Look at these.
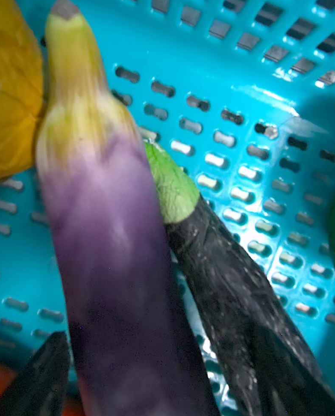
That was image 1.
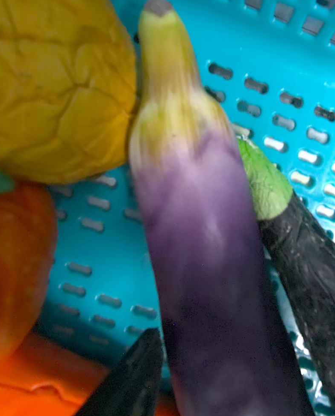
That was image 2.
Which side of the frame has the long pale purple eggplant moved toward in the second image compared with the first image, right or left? right
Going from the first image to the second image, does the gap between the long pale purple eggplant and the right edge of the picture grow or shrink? shrink
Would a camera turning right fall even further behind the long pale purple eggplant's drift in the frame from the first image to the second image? no
